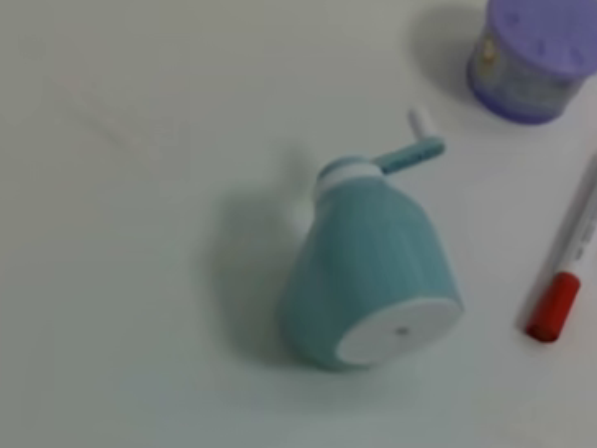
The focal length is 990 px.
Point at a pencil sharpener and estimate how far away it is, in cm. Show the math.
Position in the image: (371, 276)
Endpoints: (351, 155), (376, 364)
Span in the image = √((376 − 351)² + (364 − 155)²) = 210 px
Real span ≈ 9.1 cm
Distance = focal length × real span / span in the image = 990 × 9.1 / 210 = 42.9 cm
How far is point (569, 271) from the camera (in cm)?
50.4
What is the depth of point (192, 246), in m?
0.480
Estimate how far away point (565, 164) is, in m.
0.551
